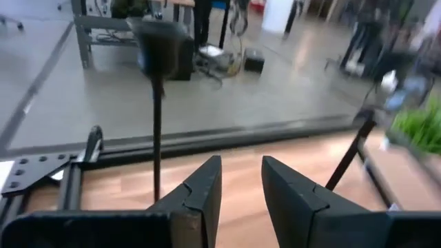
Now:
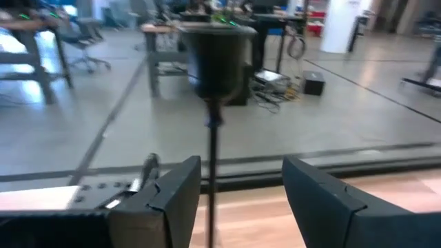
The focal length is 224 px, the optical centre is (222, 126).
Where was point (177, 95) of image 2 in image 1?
[114, 67]
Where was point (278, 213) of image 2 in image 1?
hidden
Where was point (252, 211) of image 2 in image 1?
hidden
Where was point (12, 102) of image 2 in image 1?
out of view
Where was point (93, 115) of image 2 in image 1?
[6, 86]
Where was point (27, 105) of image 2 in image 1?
out of view
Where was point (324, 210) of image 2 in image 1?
on the gripper
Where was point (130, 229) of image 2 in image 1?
on the gripper
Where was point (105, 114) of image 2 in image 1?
[23, 86]
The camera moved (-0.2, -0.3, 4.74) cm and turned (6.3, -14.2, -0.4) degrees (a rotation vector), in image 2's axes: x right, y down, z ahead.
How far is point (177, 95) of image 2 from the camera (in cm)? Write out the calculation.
In image 1: (114, 67)
Lens distortion: small
With the camera's turn undone = (114, 67) rotated by (-6.3, 14.2, 0.4) degrees = (178, 96)
Parallax in x = 178 − 177 = 1 px, too small to triangulate
Depth by eye ≈ 325.5 cm
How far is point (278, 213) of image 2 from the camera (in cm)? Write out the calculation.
In image 1: hidden, so can't triangulate
Depth by eye ≈ 34.1 cm
